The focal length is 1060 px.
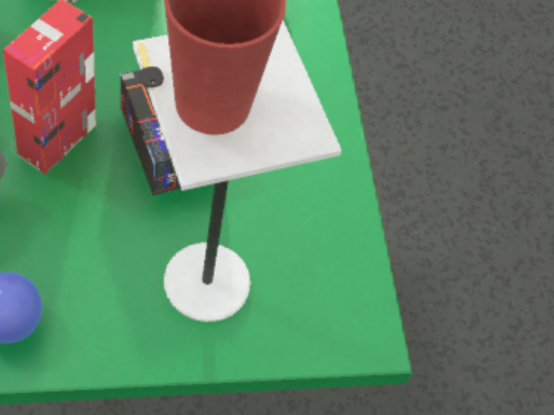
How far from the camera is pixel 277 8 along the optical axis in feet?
2.35

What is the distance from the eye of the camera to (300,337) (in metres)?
1.05

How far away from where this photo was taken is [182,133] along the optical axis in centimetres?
78.1

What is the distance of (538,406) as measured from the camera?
76.86 inches

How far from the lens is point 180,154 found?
77.1 centimetres

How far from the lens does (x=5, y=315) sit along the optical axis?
0.96 m

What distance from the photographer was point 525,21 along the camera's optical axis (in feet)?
8.03

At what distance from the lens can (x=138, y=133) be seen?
1.11m

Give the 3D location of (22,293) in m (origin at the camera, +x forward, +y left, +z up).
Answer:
(0.970, 0.234, -0.079)

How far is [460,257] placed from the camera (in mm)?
2095

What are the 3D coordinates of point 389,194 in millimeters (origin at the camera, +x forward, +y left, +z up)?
(2152, -224, 27)
